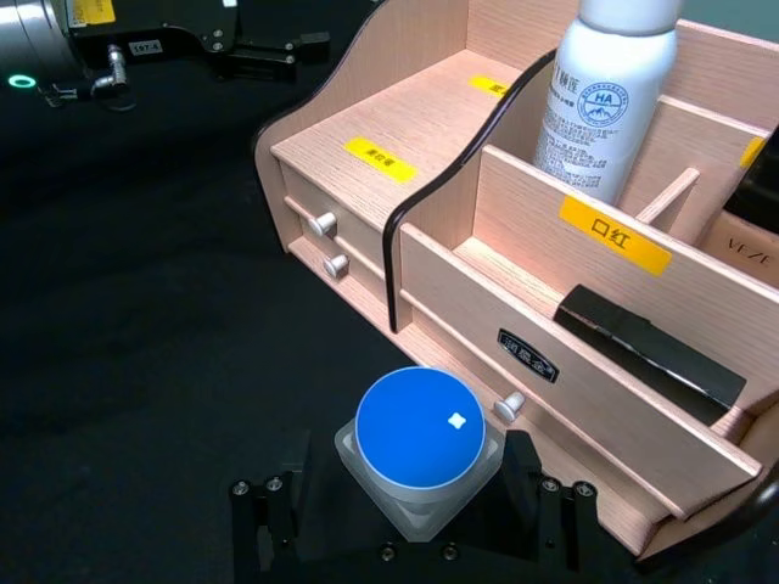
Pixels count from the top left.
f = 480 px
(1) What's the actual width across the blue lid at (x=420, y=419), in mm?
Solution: 53mm.
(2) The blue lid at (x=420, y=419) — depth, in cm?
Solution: 19.9cm.
